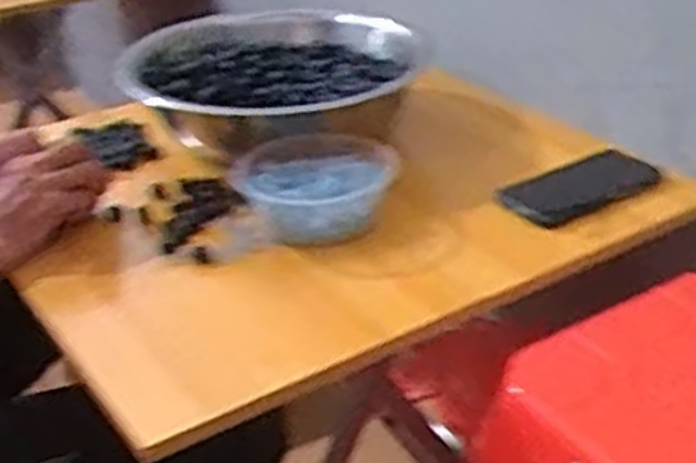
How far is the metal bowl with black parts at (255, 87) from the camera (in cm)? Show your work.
Edge pixels: (124, 91), (431, 46)
Real size: about 34.1 cm
Size in pixels = sqrt((431 - 124)^2 + (91 - 46)^2) = 310 px
Focal length: about 980 px
Depth = focal length * real size / size in pixels = 980 * 34.1 / 310 = 107.8 cm
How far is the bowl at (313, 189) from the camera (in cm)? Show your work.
Edge pixels: (227, 177), (396, 177)
Real size: about 16.0 cm
Size in pixels = 396 - 227 = 169 px
Depth = focal length * real size / size in pixels = 980 * 16.0 / 169 = 92.8 cm
